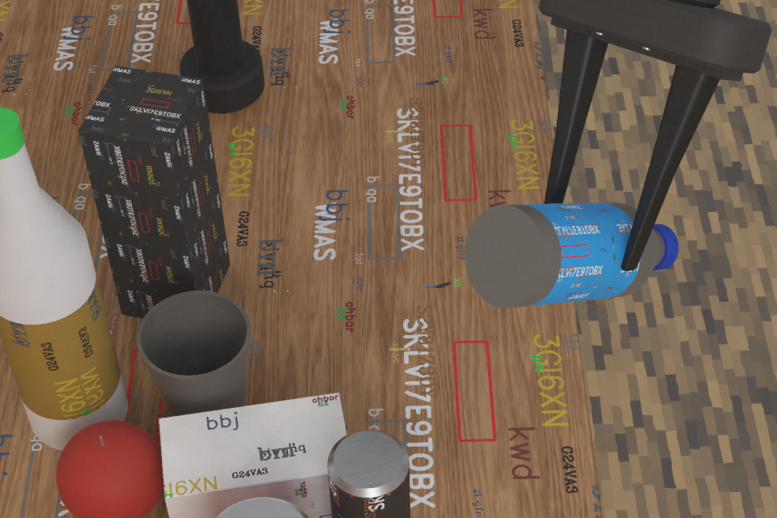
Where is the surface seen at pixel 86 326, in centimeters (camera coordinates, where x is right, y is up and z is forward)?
(-21.3, -4.8, 103.0)

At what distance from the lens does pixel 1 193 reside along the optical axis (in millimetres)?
943

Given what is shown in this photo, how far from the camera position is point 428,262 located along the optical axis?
4.064 ft

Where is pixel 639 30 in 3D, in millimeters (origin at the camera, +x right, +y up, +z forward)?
(142, 129, 827)

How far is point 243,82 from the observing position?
1.351 m

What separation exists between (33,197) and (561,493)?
0.436m

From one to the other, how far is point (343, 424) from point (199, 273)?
199mm

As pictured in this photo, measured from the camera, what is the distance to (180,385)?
1056mm

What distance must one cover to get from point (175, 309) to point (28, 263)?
0.159 metres

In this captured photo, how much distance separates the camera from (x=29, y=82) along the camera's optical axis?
1.407 metres

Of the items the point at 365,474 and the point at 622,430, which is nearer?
the point at 365,474

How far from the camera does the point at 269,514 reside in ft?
3.099

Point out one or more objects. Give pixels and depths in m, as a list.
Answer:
- bottle [559,253]: 0.826 m
- box [155,187]: 1.079 m

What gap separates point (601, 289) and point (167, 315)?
1.228ft

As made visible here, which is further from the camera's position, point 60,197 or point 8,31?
point 8,31

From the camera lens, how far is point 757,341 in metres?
2.095

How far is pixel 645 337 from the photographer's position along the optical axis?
2.103 m

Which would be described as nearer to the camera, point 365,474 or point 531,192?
point 365,474
